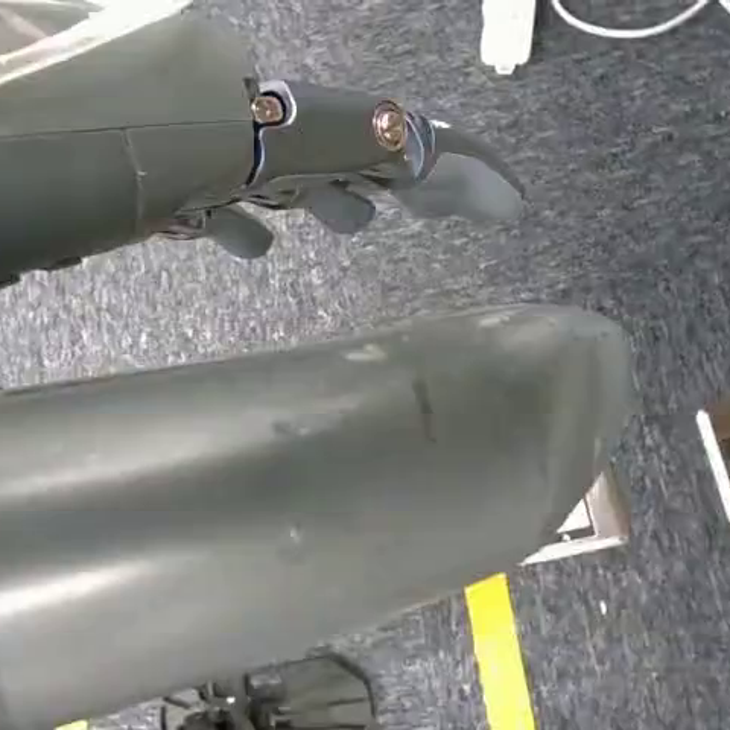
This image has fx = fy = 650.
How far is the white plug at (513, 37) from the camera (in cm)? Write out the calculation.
True size ≈ 5.5 cm
Endpoints: (482, 36), (531, 38)
Size in pixels = sqrt((531 - 482)^2 + (38 - 36)^2) = 49 px
Distance from the camera = focal length * true size / size in pixels = 650 * 5.5 / 49 = 73.0 cm
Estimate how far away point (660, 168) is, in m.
0.702
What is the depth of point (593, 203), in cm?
71.3
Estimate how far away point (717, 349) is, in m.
0.659
